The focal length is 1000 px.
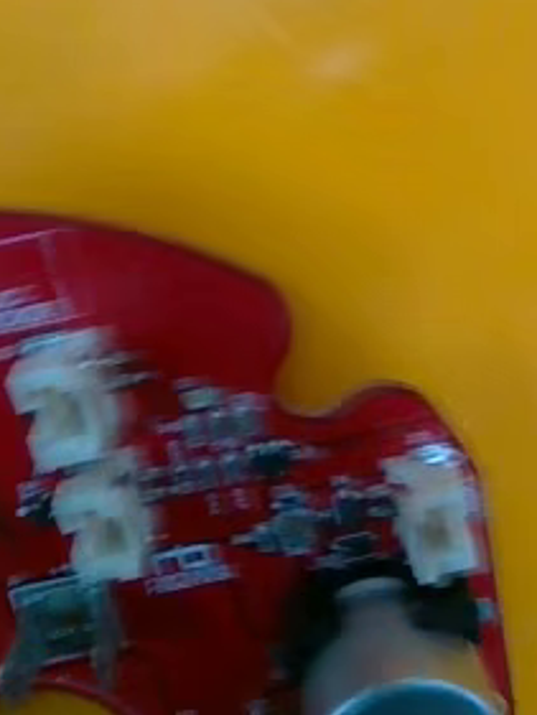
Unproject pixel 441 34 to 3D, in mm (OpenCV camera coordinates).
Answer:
(15, -29, 89)

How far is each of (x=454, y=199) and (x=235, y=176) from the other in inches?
0.80

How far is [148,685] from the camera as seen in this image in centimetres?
9.6

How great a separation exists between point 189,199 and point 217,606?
0.124 feet

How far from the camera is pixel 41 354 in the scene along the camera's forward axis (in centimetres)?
8.7

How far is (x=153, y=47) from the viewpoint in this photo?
0.292 ft

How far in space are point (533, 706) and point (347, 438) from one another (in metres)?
0.039

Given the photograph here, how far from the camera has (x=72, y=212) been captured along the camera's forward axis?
0.092m

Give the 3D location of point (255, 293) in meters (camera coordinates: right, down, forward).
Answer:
(-0.001, -0.006, 0.088)

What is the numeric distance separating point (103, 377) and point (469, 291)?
3.5 cm

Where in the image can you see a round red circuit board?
(110, 423)

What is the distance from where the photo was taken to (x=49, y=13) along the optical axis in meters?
0.088

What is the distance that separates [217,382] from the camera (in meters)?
0.089

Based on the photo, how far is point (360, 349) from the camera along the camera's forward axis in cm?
9.5

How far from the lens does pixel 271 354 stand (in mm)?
89
